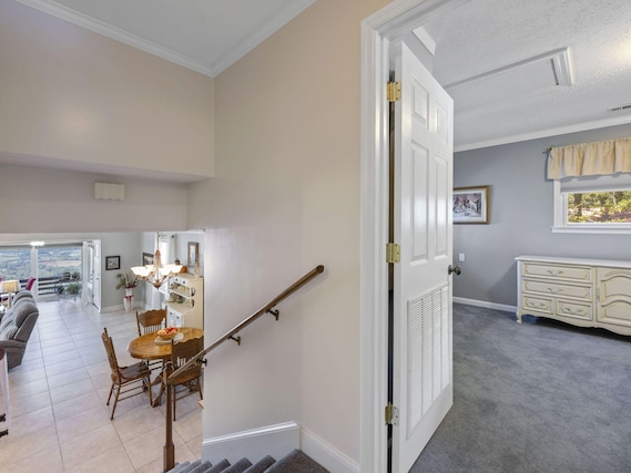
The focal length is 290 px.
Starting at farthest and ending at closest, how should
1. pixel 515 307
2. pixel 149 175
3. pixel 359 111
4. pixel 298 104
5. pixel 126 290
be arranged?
1. pixel 126 290
2. pixel 515 307
3. pixel 149 175
4. pixel 298 104
5. pixel 359 111

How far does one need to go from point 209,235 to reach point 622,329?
4.66 m

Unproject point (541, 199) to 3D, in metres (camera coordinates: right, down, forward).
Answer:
(3.25, -0.53, 4.15)

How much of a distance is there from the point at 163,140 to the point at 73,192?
2.68 ft

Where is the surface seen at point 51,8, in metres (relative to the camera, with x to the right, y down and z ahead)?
(-1.61, -1.39, 1.72)

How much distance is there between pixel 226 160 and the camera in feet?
7.48

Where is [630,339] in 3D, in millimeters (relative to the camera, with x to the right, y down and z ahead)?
(3666, 1201, 3384)

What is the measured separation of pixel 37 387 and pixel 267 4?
18.7 ft

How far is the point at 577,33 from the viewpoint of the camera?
6.68 feet

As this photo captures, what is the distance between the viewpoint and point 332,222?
150 centimetres

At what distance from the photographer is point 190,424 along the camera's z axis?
356 cm

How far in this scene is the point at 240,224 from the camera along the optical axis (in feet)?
7.06

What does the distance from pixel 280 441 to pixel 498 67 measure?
3.30m

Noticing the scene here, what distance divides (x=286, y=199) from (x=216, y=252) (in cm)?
99

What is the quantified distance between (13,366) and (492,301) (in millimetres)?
7769

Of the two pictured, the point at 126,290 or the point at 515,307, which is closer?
the point at 515,307

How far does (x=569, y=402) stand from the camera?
2.15 metres

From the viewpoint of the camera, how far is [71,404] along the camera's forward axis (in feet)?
12.2

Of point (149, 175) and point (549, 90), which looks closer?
point (149, 175)

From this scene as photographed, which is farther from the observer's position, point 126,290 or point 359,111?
point 126,290

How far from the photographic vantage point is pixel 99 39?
6.24 ft

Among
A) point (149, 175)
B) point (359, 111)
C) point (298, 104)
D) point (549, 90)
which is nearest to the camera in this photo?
point (359, 111)

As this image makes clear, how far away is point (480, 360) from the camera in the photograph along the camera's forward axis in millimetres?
2833
